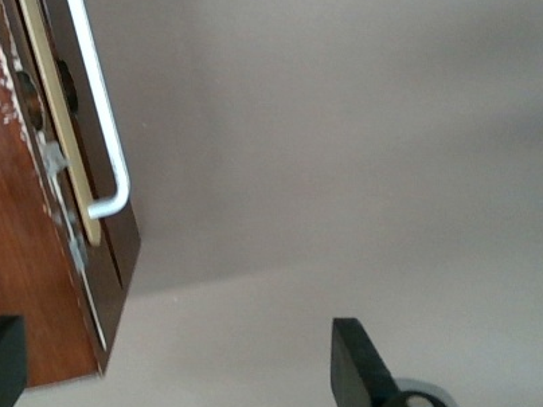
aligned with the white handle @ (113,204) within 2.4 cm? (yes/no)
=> No.
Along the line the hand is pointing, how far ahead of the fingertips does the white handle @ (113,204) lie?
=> 18.3 cm.
